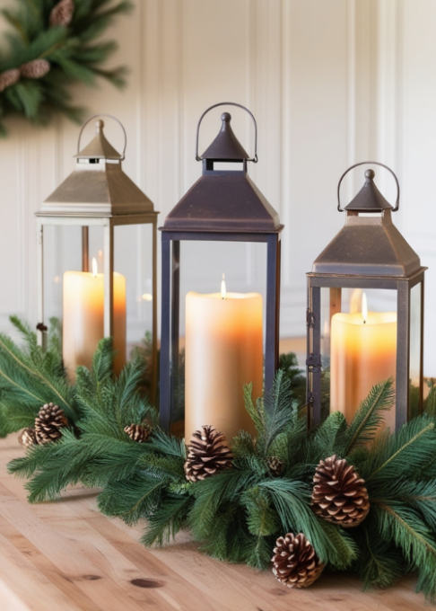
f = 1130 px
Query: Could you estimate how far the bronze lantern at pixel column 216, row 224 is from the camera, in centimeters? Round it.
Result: Roughly 128 cm
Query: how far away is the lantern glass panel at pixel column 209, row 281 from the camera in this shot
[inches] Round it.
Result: Roughly 52 in
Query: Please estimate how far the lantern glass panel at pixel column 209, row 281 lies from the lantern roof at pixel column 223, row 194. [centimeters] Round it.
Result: Roughly 11 cm
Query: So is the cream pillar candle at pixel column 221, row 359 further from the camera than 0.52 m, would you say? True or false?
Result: True
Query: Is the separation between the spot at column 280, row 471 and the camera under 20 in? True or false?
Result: False
